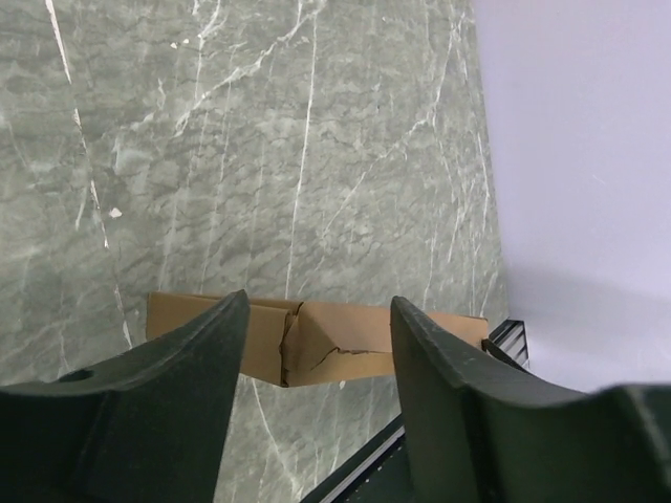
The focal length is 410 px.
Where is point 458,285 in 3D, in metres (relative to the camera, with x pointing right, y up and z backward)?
(0.171, -0.043, -0.565)

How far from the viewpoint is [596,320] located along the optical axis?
648 mm

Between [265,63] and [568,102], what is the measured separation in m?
0.500

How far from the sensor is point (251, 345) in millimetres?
174

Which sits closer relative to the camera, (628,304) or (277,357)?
(277,357)

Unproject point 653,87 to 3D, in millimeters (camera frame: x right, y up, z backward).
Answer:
(428, 223, -544)

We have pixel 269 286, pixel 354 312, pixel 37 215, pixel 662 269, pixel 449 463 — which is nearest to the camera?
pixel 449 463

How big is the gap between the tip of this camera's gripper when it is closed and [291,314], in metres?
0.022

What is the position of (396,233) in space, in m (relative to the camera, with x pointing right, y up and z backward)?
(0.070, 0.023, -0.458)

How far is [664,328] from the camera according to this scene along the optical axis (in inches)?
23.26

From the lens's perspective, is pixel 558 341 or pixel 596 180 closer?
pixel 596 180

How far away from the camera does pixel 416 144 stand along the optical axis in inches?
19.49

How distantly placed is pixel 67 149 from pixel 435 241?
407 mm

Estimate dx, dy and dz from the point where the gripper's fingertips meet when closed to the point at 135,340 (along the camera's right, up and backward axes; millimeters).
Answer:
(-115, -35, -99)

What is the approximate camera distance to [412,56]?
49.6 cm

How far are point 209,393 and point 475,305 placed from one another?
1.819 feet

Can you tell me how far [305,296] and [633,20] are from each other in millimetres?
582

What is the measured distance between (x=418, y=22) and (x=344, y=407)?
0.464 meters

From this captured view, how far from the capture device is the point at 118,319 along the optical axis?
24.2 cm

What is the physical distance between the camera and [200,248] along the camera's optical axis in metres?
0.283

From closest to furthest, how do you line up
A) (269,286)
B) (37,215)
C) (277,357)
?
1. (277,357)
2. (37,215)
3. (269,286)

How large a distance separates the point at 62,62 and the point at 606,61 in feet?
2.156

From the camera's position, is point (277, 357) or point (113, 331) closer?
point (277, 357)

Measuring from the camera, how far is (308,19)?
1.204 ft

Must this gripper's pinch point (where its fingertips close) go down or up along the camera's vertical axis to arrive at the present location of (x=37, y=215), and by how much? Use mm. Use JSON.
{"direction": "up", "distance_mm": 38}

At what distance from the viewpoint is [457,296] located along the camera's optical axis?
0.561 meters

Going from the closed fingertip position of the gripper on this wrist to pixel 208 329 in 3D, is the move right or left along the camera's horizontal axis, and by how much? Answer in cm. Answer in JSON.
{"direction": "left", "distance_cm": 2.6}
